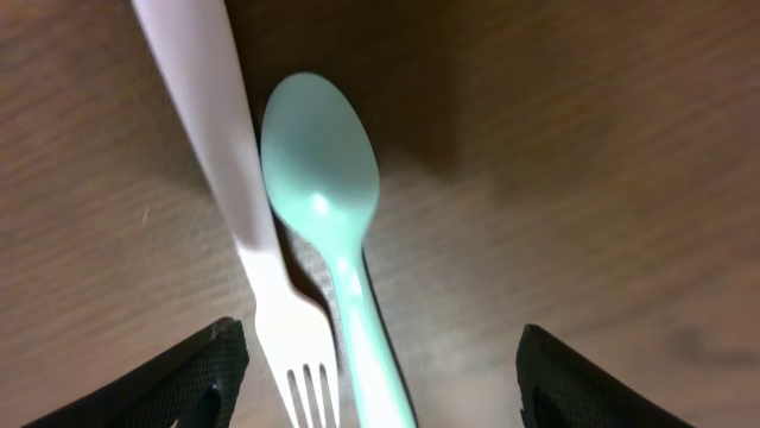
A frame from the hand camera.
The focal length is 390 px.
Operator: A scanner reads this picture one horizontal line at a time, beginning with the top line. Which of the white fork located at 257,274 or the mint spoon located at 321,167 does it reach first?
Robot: The mint spoon.
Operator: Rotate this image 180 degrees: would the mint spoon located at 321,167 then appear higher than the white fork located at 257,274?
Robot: No.
